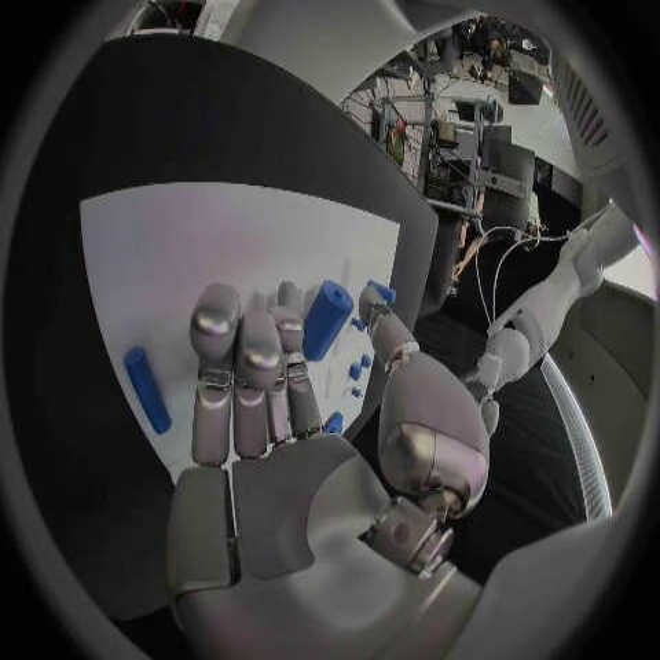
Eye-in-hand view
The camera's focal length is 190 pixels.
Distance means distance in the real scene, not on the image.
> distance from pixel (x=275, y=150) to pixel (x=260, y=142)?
13mm
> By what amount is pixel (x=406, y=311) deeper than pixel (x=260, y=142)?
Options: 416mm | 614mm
416mm
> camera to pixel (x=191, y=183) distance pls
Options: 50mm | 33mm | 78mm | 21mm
78mm
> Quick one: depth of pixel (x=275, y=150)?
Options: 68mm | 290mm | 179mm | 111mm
111mm
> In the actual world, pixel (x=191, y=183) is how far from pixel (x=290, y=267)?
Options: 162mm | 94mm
94mm
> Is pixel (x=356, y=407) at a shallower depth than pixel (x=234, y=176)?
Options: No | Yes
No
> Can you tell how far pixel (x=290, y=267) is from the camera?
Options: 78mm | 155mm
155mm
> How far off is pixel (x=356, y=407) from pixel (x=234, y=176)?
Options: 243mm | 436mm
436mm
